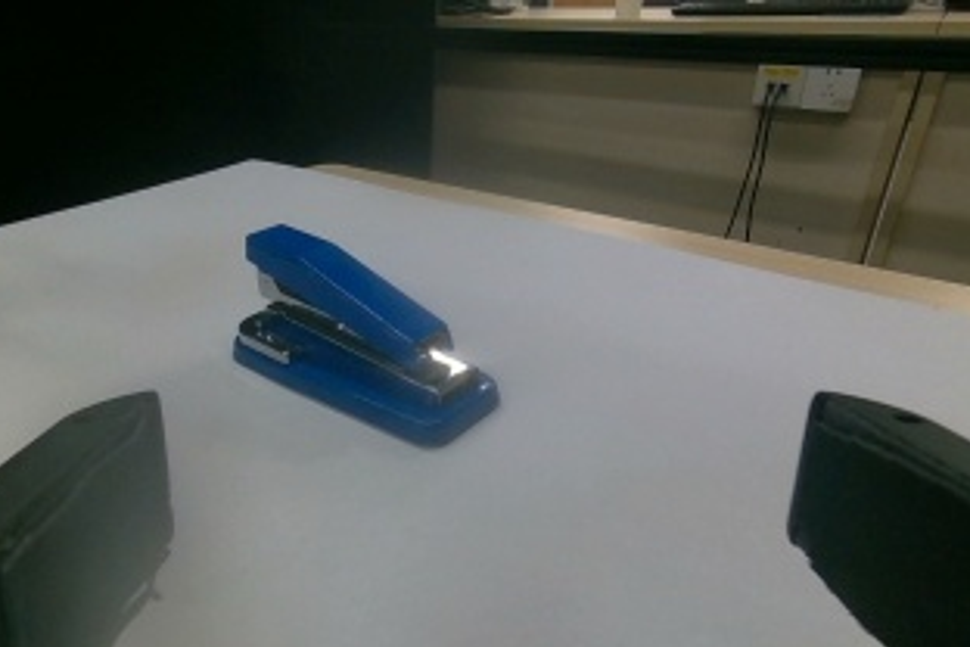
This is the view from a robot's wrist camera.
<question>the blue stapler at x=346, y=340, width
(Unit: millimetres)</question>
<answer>57 mm</answer>
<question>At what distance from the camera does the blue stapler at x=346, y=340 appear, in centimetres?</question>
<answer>30.1 cm</answer>
